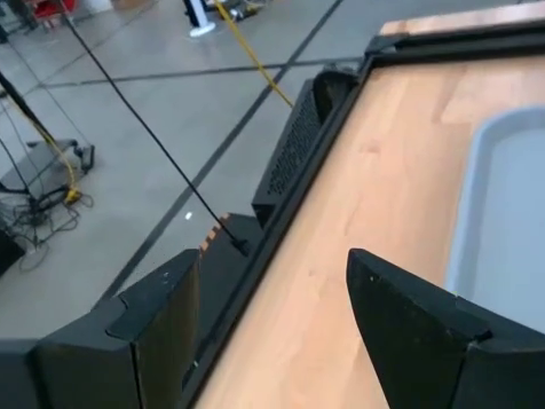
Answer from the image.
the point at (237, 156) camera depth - 2.14 meters
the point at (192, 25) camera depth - 4.08 meters
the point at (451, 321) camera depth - 0.07 meters
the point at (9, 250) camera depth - 2.02 meters
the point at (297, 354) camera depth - 0.33 meters
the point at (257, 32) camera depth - 3.49 meters
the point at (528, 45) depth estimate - 0.54 meters
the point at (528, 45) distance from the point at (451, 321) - 0.62 meters
